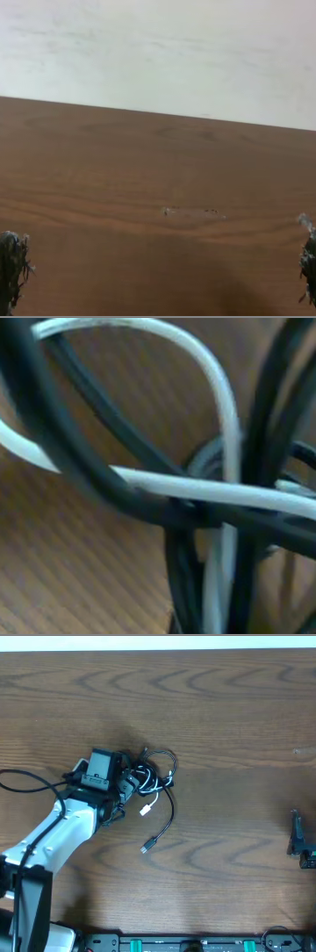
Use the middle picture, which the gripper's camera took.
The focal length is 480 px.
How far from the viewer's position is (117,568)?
129mm

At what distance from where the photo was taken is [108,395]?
0.386ft

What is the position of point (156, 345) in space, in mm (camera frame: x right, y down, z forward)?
(-1, -32, 121)

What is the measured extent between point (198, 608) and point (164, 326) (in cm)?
6.6

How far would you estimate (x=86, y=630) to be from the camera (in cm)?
12.8

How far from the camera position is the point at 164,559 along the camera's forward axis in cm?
13.5

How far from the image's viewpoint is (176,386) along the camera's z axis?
0.126 m

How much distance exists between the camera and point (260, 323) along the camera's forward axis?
136 mm

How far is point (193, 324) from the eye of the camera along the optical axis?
4.95 inches

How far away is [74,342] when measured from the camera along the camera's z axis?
111mm

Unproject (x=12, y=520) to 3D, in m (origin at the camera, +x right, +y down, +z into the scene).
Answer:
(-0.035, 0.011, 0.112)

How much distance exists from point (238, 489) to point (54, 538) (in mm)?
48

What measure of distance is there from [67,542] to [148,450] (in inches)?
1.22

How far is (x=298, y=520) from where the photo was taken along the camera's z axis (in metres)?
0.098

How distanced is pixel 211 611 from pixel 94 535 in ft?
0.113

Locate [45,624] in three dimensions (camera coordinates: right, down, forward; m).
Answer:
(-0.029, 0.039, 0.121)

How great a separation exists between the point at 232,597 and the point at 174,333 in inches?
2.42
